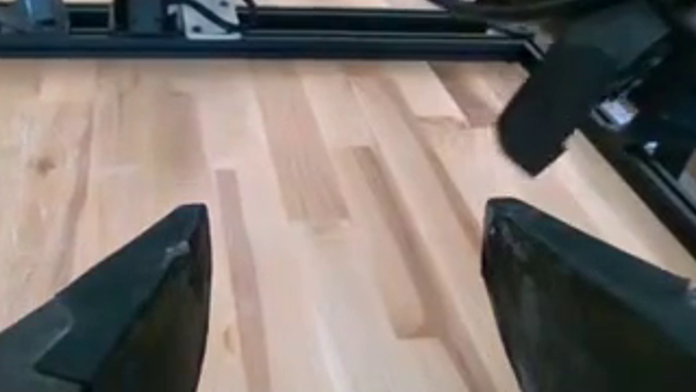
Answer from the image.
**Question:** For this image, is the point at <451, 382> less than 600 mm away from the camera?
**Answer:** Yes

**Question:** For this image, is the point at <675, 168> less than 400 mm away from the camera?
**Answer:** No

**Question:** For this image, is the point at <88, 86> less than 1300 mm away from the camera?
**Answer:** Yes

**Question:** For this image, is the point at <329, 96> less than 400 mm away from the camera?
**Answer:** No

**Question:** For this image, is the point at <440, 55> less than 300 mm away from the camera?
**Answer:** No

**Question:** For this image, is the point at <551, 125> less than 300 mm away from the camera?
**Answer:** Yes

